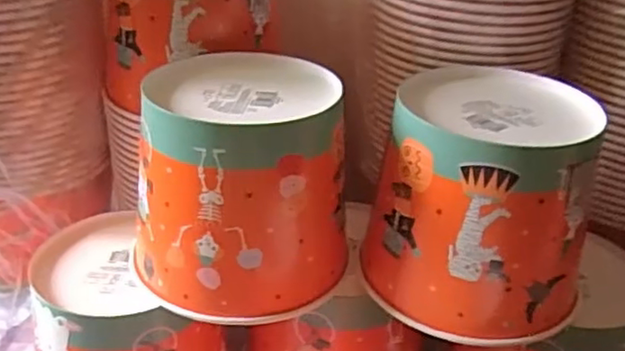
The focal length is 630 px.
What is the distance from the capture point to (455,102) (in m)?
0.43

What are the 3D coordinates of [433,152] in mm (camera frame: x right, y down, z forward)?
(73, -14, 377)

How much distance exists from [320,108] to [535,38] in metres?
0.20

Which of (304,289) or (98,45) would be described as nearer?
(304,289)

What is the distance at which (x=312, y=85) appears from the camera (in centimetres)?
44.0

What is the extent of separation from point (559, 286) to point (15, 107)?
0.42 metres

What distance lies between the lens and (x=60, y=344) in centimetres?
43.3

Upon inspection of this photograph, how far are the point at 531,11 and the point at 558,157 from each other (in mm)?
157

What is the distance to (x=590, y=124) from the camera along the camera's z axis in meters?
0.39

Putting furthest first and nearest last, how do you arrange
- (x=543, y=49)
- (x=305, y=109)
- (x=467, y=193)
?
(x=543, y=49)
(x=305, y=109)
(x=467, y=193)

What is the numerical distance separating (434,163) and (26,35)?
32.5cm

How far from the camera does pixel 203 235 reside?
39.0cm

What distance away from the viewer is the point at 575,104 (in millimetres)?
415

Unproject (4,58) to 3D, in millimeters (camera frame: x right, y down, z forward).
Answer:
(-232, -88, 471)

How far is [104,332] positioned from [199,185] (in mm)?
130

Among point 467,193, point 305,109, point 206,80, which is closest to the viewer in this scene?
point 467,193

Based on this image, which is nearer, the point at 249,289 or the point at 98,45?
the point at 249,289

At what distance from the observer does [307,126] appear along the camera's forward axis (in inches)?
15.58

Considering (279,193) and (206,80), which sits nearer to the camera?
(279,193)

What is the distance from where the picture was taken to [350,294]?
45.9 cm

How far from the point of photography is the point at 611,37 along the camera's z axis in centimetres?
48.1

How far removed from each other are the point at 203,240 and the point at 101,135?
0.23 metres

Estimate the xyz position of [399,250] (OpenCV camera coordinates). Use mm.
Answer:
(57, 50, 413)
